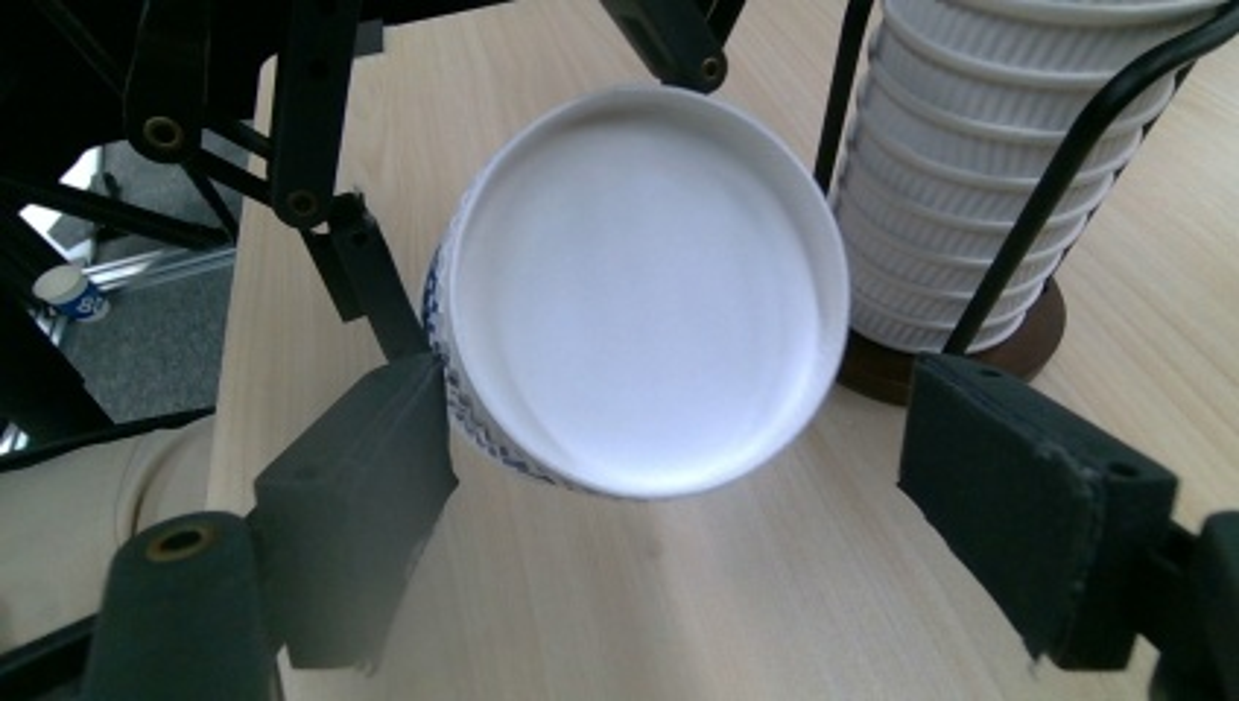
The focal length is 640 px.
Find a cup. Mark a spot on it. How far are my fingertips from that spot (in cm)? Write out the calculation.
Where the fingertips would meet: at (668, 386), depth ≈ 11.2 cm
Cup: at (65, 287), depth ≈ 119.0 cm
Ahead = object depth − fingertip depth = 119.0 − 11.2 = 107.8 cm
Right of the fingertips ≈ -105.2 cm
Down from the fingertips ≈ -12.3 cm
Distance = √(ahead² + right² + down²) = √(107.8² + (-105.2)² + (-12.3)²) = 151.1 cm
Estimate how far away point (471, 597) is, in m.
0.203
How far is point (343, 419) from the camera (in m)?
0.093
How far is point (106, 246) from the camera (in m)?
1.322
